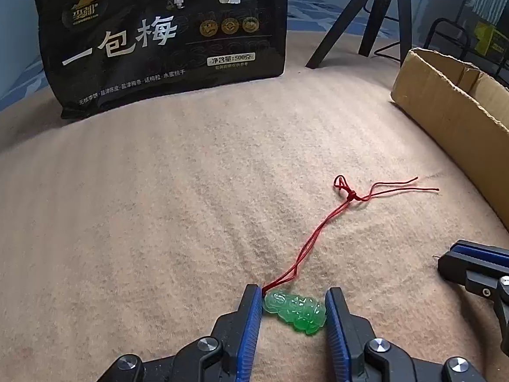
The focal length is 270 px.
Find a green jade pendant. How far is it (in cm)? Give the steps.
Pixel: (306, 313)
Endpoints: (288, 323), (301, 296)
Span in pixels = √((301 - 288)² + (323 - 296)²) = 30 px
Physical span ≈ 1.4 cm
Distance from the camera = focal length · physical span / span in pixels = 270 · 1.4 / 30 = 12.6 cm
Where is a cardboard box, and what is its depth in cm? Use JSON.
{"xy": [487, 131], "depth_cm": 15.6}
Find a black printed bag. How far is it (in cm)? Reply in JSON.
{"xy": [132, 25], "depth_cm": 15.4}
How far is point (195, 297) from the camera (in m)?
0.117
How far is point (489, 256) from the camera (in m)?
0.127
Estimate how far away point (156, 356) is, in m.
0.098
